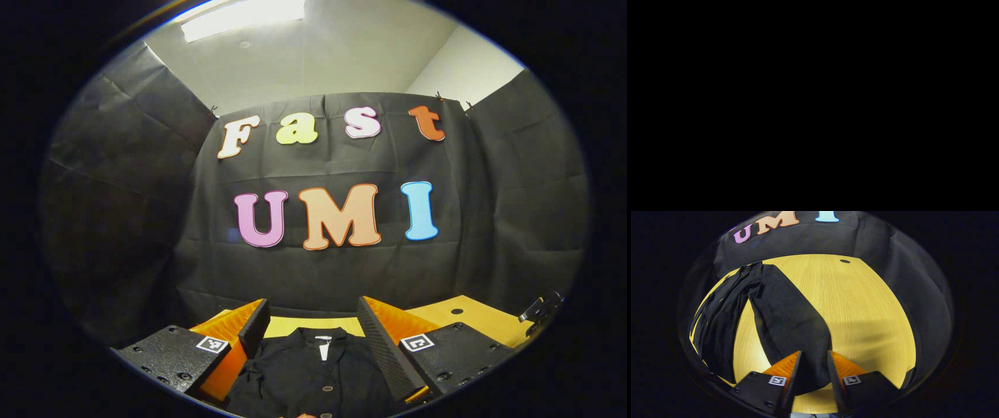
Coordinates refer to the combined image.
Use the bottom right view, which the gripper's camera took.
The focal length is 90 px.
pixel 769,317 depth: 19 cm
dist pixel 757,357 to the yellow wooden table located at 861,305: 27 cm
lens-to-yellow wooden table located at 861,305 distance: 22 cm
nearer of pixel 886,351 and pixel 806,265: pixel 886,351
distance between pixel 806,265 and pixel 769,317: 32 cm
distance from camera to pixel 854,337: 17 cm
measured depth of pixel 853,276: 29 cm
